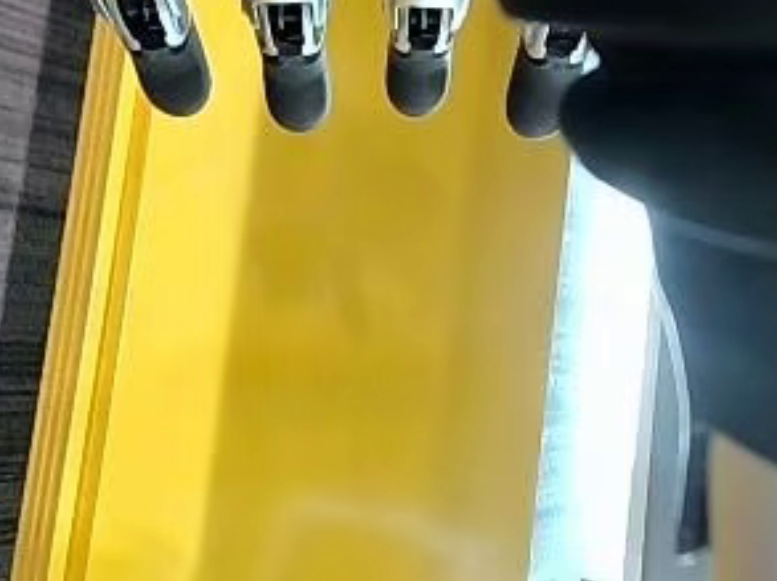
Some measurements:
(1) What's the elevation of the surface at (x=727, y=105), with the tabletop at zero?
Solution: 36.4 cm
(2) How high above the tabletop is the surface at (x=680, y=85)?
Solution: 36.0 cm
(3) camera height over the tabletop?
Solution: 38.4 cm
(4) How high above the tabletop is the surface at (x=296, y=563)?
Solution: 0.0 cm
